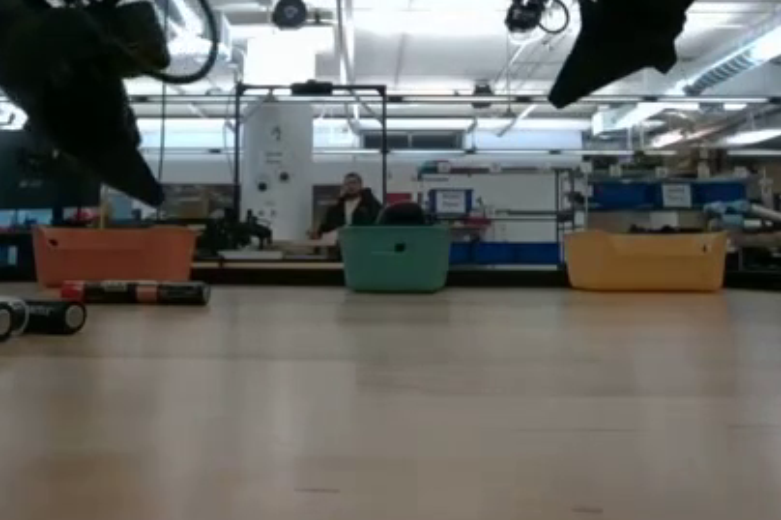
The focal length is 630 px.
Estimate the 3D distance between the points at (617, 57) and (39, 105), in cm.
39.2
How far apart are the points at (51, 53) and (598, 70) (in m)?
0.36
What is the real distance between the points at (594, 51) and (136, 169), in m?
0.33
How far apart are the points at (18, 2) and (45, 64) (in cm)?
10.8
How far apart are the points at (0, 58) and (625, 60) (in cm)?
39.5
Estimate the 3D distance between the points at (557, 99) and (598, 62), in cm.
3.9
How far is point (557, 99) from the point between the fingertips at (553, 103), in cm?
0.7
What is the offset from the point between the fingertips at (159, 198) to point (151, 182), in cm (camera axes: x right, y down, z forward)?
-0.3, -1.0, -0.6
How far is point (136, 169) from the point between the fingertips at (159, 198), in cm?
2.5
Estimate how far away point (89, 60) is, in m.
0.41
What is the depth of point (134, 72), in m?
0.47
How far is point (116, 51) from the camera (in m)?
0.43
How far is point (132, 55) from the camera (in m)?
0.45
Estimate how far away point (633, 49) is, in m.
0.43
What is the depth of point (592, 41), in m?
0.46
